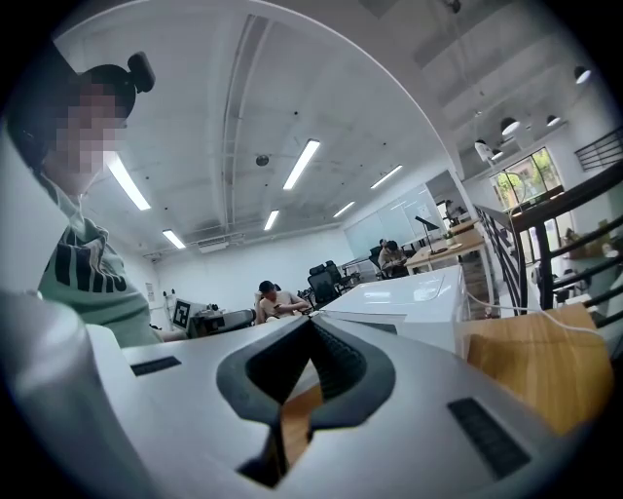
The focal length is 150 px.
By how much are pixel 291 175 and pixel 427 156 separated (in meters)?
4.54

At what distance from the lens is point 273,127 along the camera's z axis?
2.14 metres

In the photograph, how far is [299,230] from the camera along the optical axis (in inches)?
238.77

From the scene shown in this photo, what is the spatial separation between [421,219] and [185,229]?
5.55 meters

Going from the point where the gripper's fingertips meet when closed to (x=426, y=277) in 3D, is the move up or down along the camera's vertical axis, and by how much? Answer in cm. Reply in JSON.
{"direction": "down", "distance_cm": 3.9}

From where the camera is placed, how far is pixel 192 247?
441.4 centimetres

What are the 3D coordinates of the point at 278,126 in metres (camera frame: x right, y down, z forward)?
(-0.615, -2.232, 2.167)

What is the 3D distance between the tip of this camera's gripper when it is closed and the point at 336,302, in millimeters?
509

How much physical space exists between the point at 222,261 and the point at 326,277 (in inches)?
155.71

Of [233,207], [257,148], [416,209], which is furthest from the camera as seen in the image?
[416,209]

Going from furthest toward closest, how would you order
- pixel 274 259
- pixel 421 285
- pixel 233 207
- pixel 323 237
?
pixel 323 237 → pixel 274 259 → pixel 233 207 → pixel 421 285

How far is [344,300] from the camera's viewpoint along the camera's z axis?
563 millimetres

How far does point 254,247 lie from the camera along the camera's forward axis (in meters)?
5.42

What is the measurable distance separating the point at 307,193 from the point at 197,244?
170.95 inches

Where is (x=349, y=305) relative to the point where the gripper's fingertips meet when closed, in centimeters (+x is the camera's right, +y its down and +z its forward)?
(13.6, 14.2, 37.7)

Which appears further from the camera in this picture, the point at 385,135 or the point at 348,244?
the point at 348,244

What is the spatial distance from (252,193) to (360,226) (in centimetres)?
441.2

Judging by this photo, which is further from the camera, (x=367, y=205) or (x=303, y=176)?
(x=367, y=205)

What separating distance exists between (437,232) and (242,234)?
258.22 inches

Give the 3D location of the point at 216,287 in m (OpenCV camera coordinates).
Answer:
(-3.293, 1.286, 4.426)

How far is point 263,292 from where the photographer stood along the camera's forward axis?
172.0 cm

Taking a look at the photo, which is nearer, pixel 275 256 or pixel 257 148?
pixel 257 148

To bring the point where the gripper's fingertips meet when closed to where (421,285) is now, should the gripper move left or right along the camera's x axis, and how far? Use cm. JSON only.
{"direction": "right", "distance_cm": 33.5}

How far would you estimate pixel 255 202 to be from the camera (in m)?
4.33

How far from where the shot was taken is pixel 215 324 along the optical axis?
0.24m

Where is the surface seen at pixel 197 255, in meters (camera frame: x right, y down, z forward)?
(-4.101, 0.226, 4.420)

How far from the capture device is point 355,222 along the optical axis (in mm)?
6264
